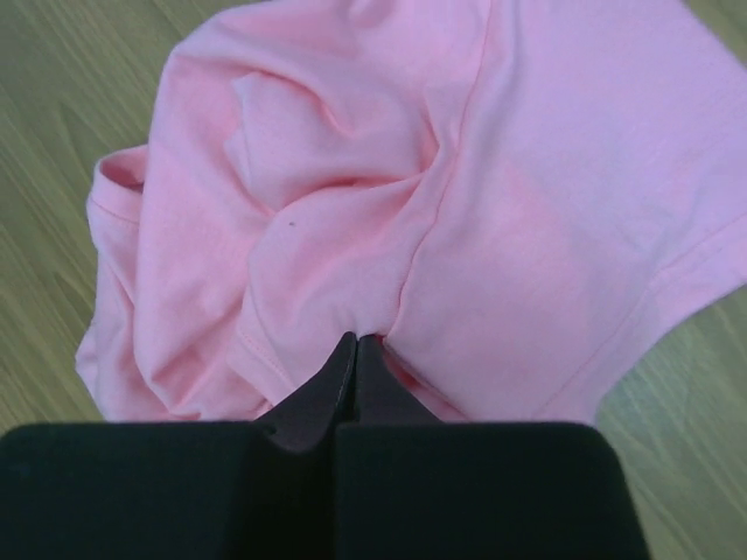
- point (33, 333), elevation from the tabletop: 0 mm
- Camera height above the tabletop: 219 mm
